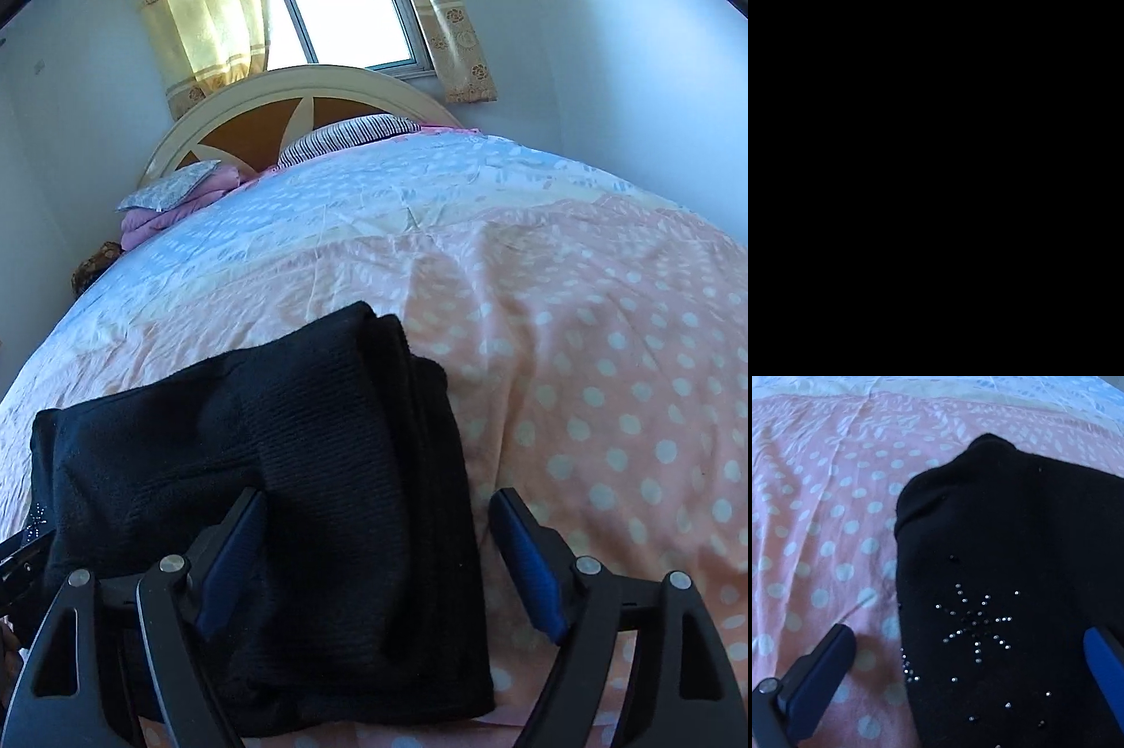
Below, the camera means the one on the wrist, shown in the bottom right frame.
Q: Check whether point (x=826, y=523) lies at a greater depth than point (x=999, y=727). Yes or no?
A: yes
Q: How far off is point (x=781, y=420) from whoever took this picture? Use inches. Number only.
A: 10.3
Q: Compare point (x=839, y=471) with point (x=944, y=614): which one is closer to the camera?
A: point (x=944, y=614)
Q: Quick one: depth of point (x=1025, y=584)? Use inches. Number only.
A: 4.4
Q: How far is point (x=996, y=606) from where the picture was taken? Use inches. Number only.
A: 4.2
